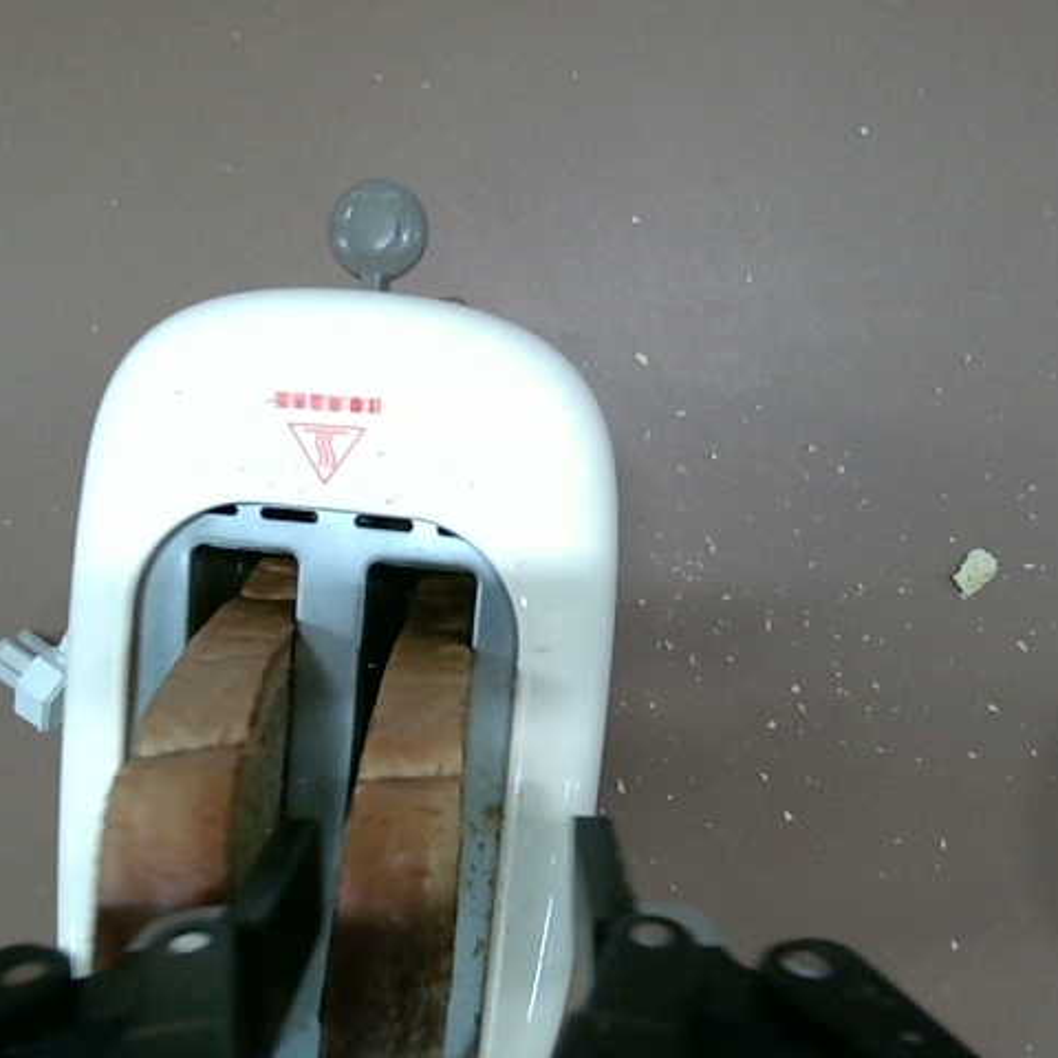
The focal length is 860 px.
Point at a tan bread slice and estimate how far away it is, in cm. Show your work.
Location: (391, 948)
Opposite edges: (339, 914), (455, 922)
Apparent size = sqrt((455 - 339)^2 + (922 - 914)^2) = 116 px
True size: about 1.7 cm
Depth = focal length * true size / apparent size = 860 * 1.7 / 116 = 12.6 cm
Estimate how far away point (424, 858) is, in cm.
12.9
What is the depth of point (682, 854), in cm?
35.8
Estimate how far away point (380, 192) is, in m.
0.20
